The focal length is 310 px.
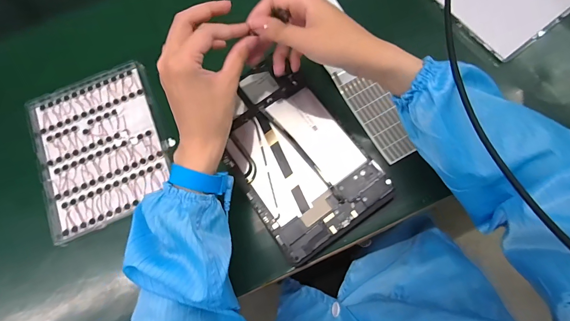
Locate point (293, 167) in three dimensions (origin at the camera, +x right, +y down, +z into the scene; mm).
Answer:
(12, 9, 384)

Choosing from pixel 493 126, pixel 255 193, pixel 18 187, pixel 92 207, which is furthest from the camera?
pixel 18 187

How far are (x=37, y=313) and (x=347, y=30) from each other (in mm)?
487

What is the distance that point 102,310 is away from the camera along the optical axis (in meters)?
0.39

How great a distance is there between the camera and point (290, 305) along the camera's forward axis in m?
0.54

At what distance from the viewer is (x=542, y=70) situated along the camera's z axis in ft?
1.46

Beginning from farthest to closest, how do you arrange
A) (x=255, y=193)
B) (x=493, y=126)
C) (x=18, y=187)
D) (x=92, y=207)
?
(x=18, y=187)
(x=92, y=207)
(x=255, y=193)
(x=493, y=126)

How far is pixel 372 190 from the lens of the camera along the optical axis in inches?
14.11

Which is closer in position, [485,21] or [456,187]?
[456,187]

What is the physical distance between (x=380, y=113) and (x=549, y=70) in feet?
0.92

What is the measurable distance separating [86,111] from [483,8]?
2.134 ft

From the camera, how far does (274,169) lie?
0.39 m

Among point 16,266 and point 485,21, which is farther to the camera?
point 485,21

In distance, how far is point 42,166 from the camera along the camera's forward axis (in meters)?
0.44

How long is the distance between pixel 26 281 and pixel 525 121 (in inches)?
23.90

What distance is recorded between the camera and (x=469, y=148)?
11.17 inches

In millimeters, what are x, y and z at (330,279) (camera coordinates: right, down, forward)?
(74, 189, 490)

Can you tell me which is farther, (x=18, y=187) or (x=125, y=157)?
(x=18, y=187)

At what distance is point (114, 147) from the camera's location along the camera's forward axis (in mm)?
440

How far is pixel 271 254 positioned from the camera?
416mm

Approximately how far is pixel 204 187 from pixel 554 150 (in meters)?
0.34

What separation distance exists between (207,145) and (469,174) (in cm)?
25.5

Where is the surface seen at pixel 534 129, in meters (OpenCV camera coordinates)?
(0.239, -0.030, 0.281)
